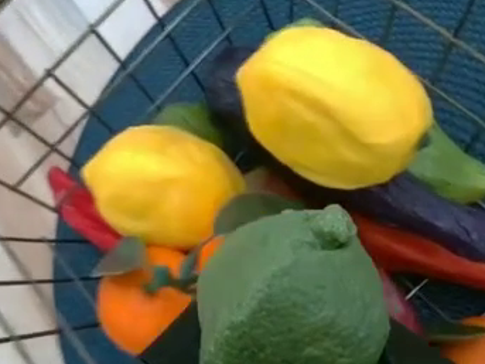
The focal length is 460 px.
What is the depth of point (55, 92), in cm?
30.9
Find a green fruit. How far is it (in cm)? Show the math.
Position in the image: (293, 317)
Edges: (202, 351), (384, 344)
Apparent span = √((384 - 202)² + (351 - 344)²) = 182 px
True span ≈ 3.1 cm
Distance from the camera = focal length × true span / apparent span = 460 × 3.1 / 182 = 7.8 cm
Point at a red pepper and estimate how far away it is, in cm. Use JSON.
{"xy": [74, 198], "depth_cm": 24.7}
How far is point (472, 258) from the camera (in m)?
0.178
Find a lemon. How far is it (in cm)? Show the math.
Position in the image: (161, 177)
Edges: (117, 230), (205, 142)
Apparent span = √((205 - 117)² + (230 - 142)²) = 124 px
True span ≈ 5.4 cm
Distance from the camera = focal length × true span / apparent span = 460 × 5.4 / 124 = 20.0 cm
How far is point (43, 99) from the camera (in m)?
0.310
